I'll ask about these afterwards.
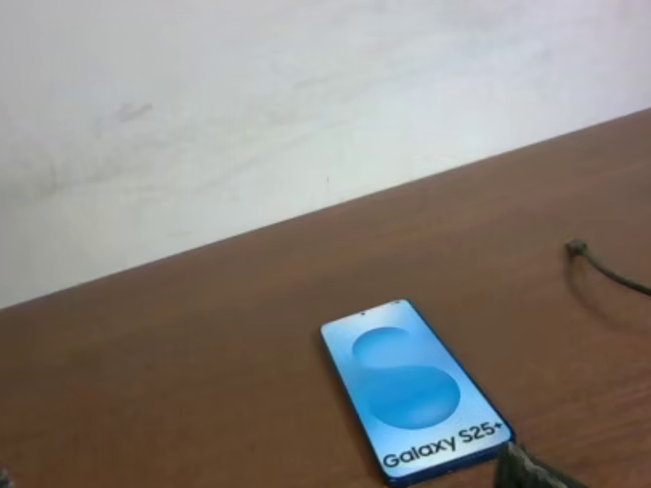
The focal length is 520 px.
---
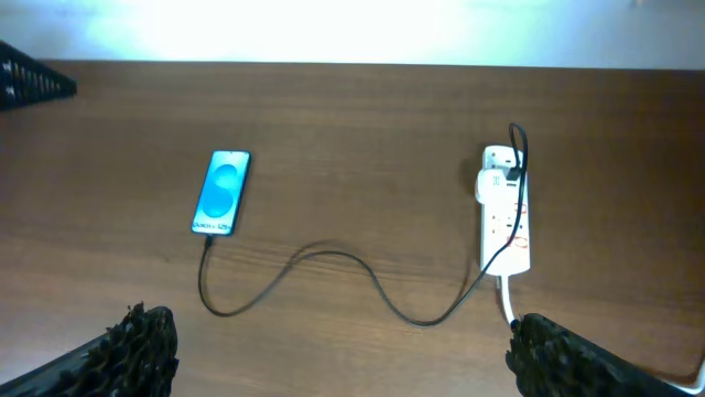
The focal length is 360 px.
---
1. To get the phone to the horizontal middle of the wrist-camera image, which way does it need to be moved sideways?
Right.
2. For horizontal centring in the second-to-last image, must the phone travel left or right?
Left.
